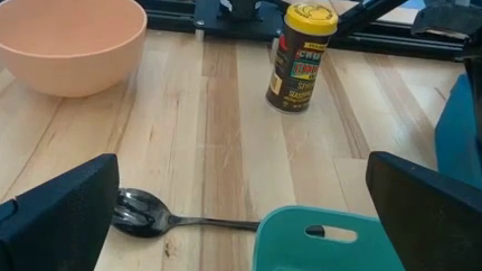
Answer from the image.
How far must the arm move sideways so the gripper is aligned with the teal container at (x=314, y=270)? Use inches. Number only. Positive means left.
-2.3
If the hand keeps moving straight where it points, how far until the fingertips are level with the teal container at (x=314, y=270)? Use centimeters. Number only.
9.8
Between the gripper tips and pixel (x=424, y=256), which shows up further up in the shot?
the gripper tips
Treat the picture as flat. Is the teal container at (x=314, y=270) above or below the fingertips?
below
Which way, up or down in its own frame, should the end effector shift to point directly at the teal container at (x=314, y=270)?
down
